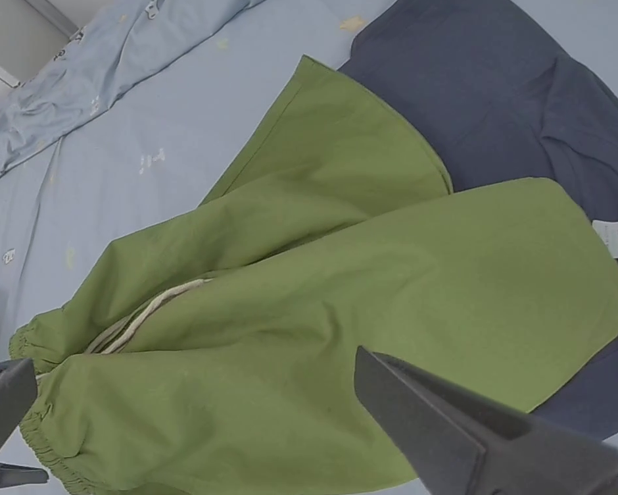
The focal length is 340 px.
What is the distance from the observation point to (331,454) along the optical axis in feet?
0.781

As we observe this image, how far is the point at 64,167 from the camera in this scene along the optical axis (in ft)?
1.765

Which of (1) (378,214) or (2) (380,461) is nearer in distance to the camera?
(2) (380,461)

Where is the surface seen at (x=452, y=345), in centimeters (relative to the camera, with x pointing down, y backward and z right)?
(5.9, -21.4, 8.9)

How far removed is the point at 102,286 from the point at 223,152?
0.216 metres

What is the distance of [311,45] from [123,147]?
340mm

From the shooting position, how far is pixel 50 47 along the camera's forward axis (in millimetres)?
1069

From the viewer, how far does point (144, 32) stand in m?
0.521

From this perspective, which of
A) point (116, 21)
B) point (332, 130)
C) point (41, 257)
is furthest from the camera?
point (116, 21)

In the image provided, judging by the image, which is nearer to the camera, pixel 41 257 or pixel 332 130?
pixel 332 130

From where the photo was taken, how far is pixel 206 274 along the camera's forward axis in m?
0.304

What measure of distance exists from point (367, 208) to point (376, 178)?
30mm

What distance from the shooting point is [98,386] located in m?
0.244

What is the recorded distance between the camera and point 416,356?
21.8 centimetres

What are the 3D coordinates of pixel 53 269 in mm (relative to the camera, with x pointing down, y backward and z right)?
(48, -439, -395)

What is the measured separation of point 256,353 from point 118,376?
0.393 feet

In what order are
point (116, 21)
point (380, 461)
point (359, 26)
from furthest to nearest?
point (116, 21) → point (359, 26) → point (380, 461)

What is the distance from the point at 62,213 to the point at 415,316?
22.14 inches

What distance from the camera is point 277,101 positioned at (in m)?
0.319

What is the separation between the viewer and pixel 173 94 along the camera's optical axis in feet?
1.601

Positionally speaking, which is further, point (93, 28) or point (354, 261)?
point (93, 28)

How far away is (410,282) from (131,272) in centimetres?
24.1

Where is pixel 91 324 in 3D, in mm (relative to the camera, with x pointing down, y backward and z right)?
(86, -298, -213)
